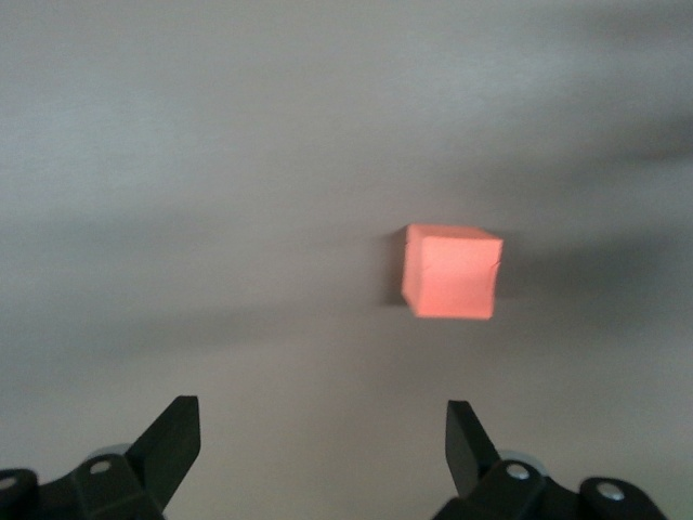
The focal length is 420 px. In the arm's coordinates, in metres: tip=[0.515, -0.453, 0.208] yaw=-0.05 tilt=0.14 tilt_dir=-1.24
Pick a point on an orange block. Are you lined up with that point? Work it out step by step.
Orange block: at (450, 260)
Where the gripper would land: (325, 284)
Error right in the picture ≈ 0.094 m
Error up in the picture ≈ 0.032 m
Picture right, in the arm's axes = (cos(yaw), sin(yaw)) = (cos(-0.05), sin(-0.05)) = (0.999, -0.050)
Picture up, in the arm's axes = (-sin(yaw), cos(yaw)) = (0.050, 0.999)
Move = error right × picture right + error up × picture up = 0.094 × (0.999, -0.050) + 0.032 × (0.050, 0.999) = (0.096, 0.027) m
Target = tip + move = (0.515, -0.453) + (0.096, 0.027) = (0.611, -0.426) m
Length of the move = √(0.096² + 0.027²) = 0.100 m
Lined up (within 0.02 m)? 0.100 ≥ 0.02, so no
